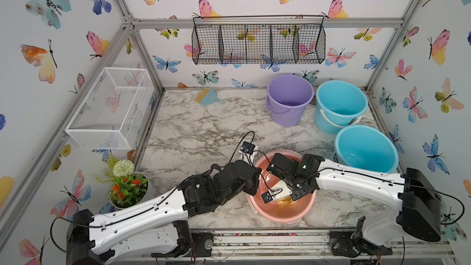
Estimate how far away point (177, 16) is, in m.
0.958
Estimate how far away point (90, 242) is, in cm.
40.6
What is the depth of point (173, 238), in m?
0.619
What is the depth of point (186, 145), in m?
1.012
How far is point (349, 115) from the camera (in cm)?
89.7
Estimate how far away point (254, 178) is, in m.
0.625
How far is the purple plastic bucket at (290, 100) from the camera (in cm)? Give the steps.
Edge pixels: (288, 126), (292, 74)
Actual size ≈ 25.7 cm
Size in pixels = √((292 − 288)² + (126 − 74)²) = 52 px
Focal length ≈ 220 px
Depth = focal length × actual size ÷ size in pixels = 220 × 25.7 ÷ 52 = 108.7 cm
